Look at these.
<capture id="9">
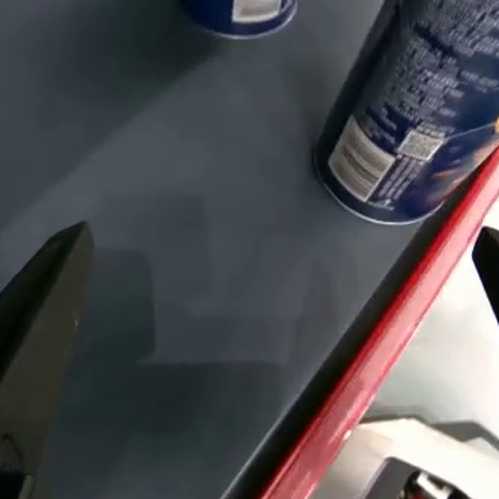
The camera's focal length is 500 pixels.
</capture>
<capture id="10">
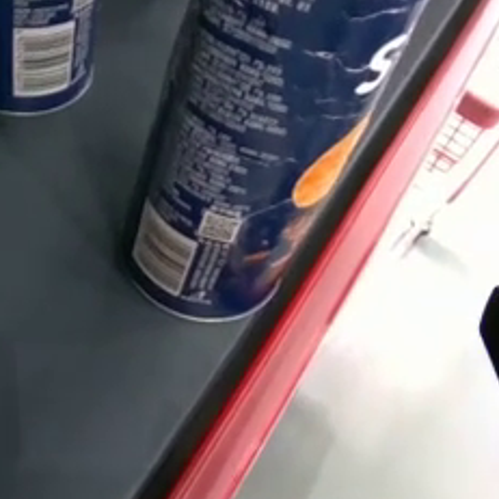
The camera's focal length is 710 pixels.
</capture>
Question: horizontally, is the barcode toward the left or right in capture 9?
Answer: Right.

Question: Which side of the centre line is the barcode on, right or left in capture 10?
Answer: Left.

